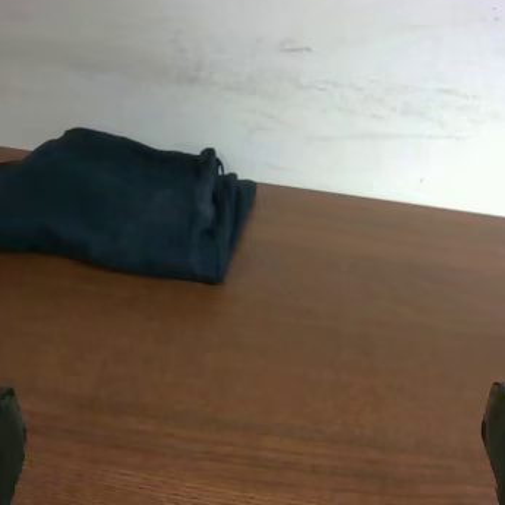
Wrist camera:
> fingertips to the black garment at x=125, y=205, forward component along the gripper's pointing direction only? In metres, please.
0.361
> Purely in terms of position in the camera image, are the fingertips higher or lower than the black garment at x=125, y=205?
lower
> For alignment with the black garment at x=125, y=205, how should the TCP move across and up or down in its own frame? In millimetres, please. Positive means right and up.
-130, -100
